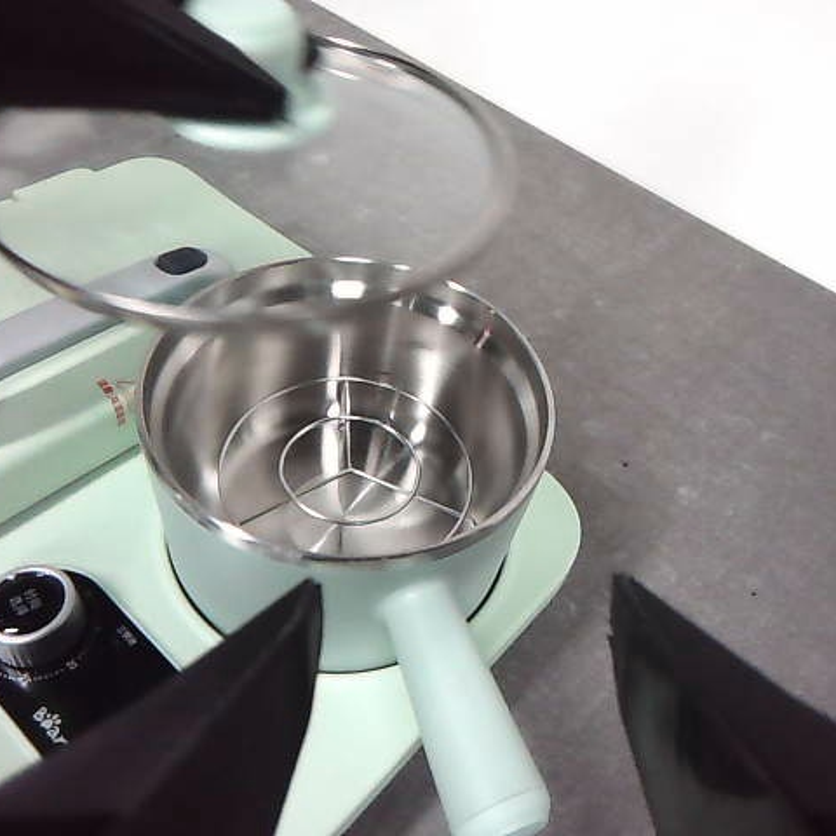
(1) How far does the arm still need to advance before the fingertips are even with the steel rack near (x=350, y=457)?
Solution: approximately 0.223m
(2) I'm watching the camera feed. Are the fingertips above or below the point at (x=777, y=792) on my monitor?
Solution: above
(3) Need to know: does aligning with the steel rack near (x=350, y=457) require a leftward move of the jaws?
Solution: yes
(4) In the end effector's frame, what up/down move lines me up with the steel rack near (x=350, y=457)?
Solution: 0.075m down
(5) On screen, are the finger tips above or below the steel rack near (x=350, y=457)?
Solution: below
